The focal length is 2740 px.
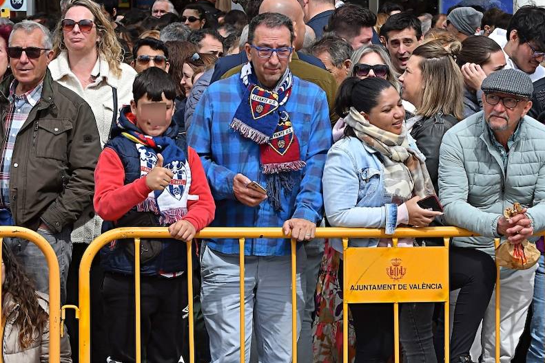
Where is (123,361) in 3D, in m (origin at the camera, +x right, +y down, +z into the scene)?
(-0.74, 0.90, 13.72)

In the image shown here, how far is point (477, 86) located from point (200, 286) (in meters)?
2.01

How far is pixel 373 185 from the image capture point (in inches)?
541

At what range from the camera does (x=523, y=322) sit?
14.1 metres

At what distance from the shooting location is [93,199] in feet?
46.9

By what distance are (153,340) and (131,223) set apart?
61 cm

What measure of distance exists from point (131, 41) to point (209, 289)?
1131 cm

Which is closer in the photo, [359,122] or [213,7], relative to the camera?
[359,122]

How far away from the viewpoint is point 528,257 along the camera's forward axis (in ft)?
43.6

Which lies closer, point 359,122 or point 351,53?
point 359,122

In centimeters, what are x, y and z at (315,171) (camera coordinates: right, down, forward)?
(22, -5, 1380)

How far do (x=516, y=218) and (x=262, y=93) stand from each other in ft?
4.92

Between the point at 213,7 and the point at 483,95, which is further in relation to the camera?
the point at 213,7

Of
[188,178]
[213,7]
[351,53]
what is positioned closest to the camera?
[188,178]

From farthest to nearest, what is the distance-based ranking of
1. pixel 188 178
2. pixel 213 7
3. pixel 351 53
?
pixel 213 7, pixel 351 53, pixel 188 178

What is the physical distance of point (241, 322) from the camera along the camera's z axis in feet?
44.6

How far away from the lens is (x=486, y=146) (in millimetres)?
13677

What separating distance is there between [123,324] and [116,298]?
15 cm

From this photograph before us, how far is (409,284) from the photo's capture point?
44.7ft

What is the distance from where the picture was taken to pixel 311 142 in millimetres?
13912

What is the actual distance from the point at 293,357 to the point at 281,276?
1.37 feet

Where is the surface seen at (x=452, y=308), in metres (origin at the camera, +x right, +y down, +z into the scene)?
(0.96, 0.68, 14.55)

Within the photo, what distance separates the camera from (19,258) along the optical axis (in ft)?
46.7
